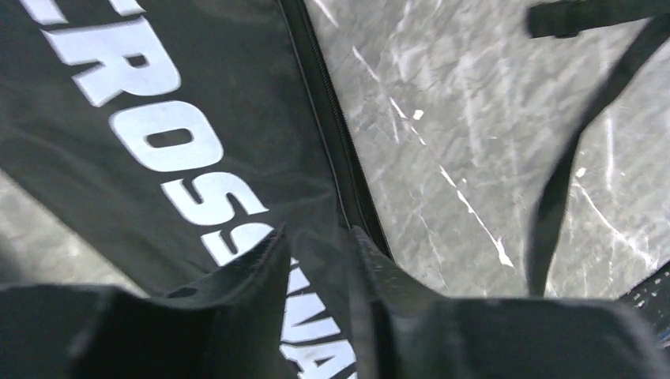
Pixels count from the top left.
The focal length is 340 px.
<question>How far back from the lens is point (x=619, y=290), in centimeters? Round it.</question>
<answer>30</answer>
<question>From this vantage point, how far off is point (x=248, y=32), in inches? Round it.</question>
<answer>8</answer>
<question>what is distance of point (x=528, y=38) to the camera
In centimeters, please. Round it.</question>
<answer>23</answer>
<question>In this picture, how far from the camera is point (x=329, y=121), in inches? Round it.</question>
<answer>9</answer>
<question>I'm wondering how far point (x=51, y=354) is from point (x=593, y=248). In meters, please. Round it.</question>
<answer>0.35</answer>
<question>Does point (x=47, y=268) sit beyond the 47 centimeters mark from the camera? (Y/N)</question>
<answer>N</answer>
